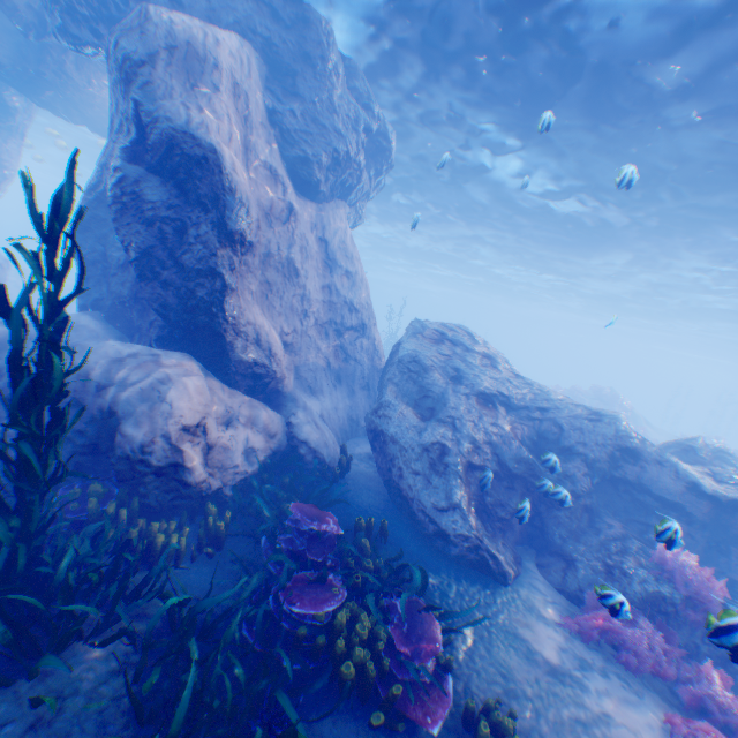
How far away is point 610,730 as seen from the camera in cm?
496

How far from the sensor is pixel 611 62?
923 centimetres

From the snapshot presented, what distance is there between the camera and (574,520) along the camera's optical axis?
8.42 metres

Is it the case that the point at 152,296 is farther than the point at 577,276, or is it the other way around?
the point at 577,276

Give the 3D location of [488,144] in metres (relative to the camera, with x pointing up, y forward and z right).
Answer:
(8.78, 14.45, 4.67)

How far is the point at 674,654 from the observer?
19.8 feet

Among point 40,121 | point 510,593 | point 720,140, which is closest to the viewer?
point 510,593

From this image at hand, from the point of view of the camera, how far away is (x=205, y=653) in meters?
4.23

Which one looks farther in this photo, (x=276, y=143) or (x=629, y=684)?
(x=276, y=143)

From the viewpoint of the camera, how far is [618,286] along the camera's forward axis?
2995 centimetres

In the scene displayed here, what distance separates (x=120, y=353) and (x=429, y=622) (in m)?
6.72

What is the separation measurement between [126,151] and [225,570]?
7.96 metres

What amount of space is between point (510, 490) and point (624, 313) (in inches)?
1609

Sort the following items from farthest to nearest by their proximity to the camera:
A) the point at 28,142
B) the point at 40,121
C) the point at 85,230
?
1. the point at 40,121
2. the point at 28,142
3. the point at 85,230

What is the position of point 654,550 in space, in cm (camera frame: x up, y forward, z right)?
(-369, 749, 579)

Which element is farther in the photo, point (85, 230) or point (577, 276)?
point (577, 276)

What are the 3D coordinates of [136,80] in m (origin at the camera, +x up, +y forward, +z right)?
(5.35, 6.84, -4.31)

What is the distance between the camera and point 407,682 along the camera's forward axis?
4.57 m

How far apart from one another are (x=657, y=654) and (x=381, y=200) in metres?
24.8

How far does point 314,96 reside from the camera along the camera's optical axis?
1055 centimetres

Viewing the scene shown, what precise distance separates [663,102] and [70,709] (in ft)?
53.2

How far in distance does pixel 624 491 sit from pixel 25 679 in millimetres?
11141

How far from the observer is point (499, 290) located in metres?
47.1
